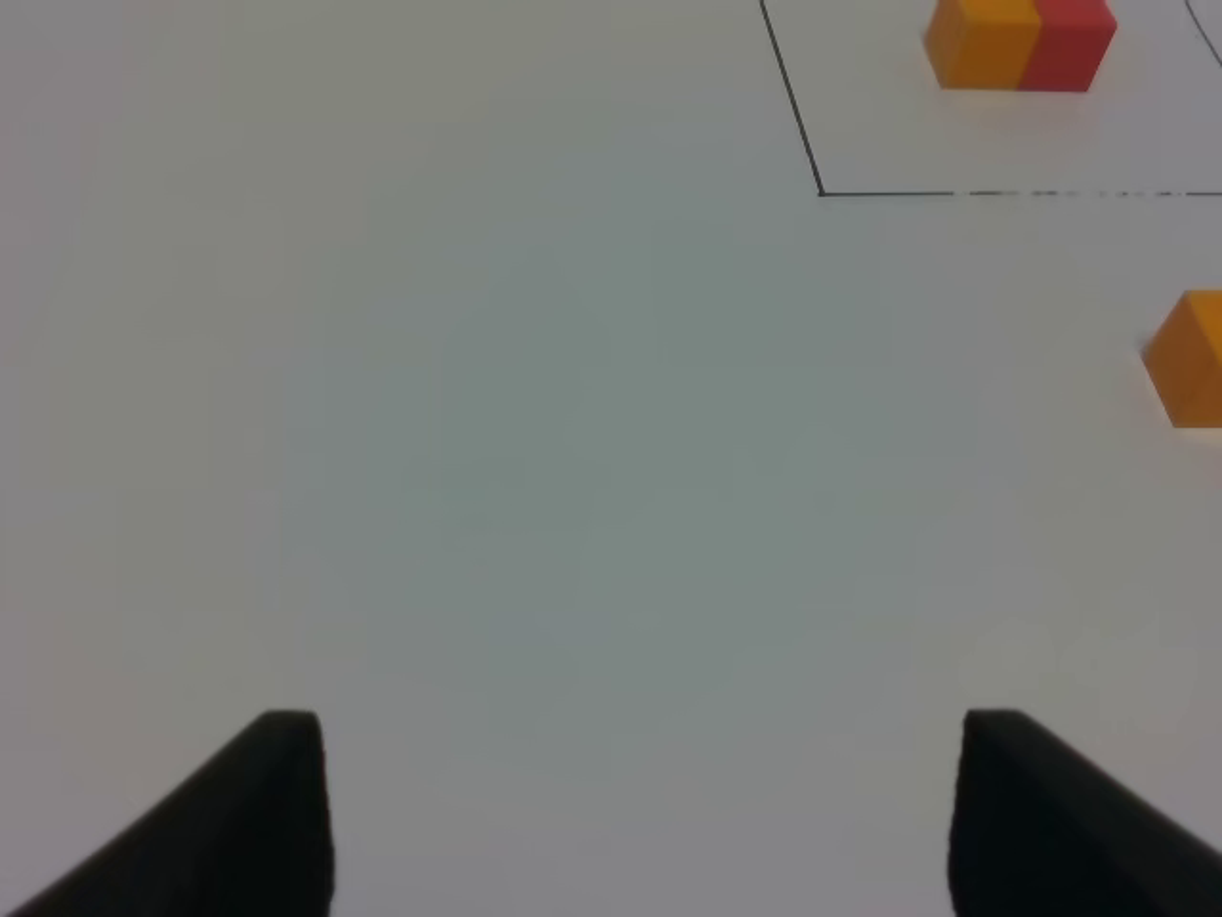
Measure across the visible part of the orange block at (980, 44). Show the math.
Physical span ≈ 4.5 cm
Opposite edges: (927, 44), (1033, 44)
Span in pixels = 1033 − 927 = 106 px
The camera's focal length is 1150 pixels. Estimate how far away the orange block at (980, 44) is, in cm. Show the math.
Depth = focal length × physical span / span in pixels = 1150 × 4.5 / 106 = 48.8 cm
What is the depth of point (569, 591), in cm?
33.0
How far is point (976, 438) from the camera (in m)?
0.378
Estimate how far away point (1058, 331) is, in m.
0.411
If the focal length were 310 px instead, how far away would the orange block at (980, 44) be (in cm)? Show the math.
Depth = focal length × physical span / span in pixels = 310 × 4.5 / 106 = 13.2 cm
